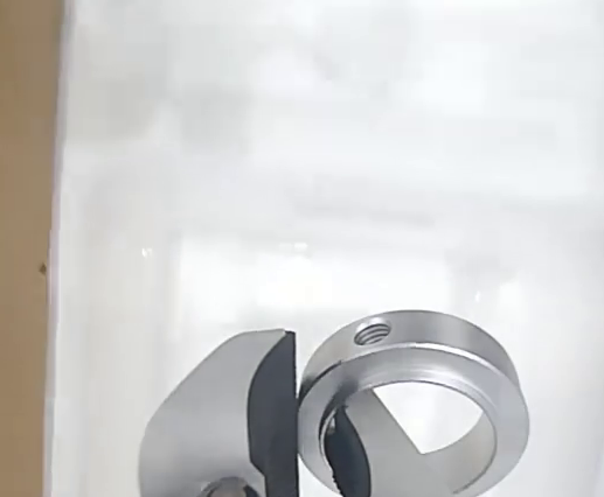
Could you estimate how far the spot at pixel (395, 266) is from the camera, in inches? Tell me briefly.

11.1 in.

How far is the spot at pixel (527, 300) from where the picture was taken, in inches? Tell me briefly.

I'd say 11.0 in.

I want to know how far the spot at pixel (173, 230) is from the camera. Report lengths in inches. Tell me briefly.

Approximately 11.2 in.

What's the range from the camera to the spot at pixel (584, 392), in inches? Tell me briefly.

Looks like 10.7 in.

